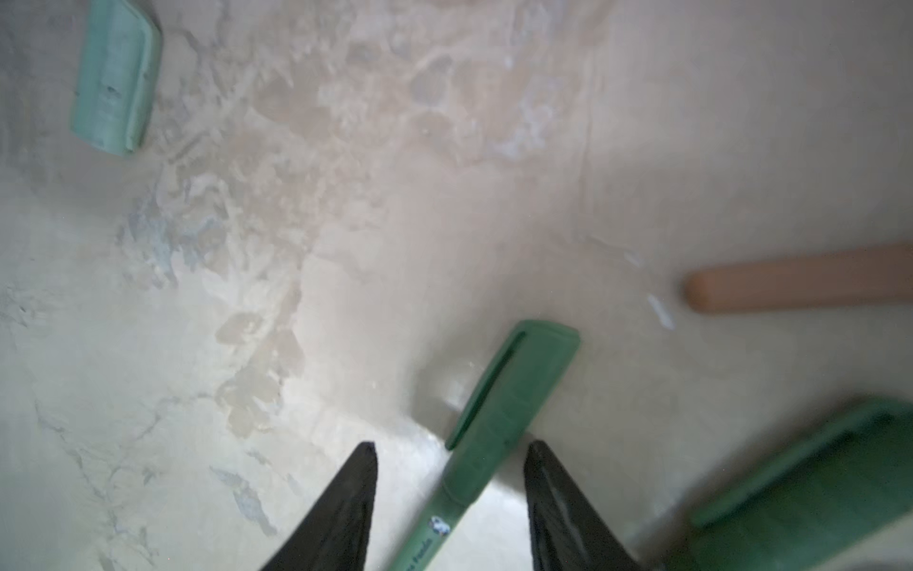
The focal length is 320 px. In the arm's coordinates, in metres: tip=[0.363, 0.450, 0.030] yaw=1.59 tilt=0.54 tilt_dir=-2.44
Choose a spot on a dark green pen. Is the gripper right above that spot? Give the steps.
Dark green pen: at (445, 524)
Where the gripper would land: (454, 454)
Gap right in the image ≈ -0.003 m
Gap up in the image ≈ -0.023 m
Image right, in the arm's axes = (cos(yaw), sin(yaw)) = (cos(1.59), sin(1.59)) = (-0.019, 1.000)
Image up, in the arm's axes = (-sin(yaw), cos(yaw)) = (-1.000, -0.019)
Move = gap right × image right + gap up × image up = -0.003 × (-0.019, 1.000) + (-0.023) × (-1.000, -0.019) = (0.023, -0.003) m
Goal = tip + move = (0.363, 0.450) + (0.023, -0.003) = (0.386, 0.447) m
Distance to move = √(0.023² + (-0.003)²) = 0.023 m
Lined up (within 0.02 m)? 0.023 ≥ 0.02, so no
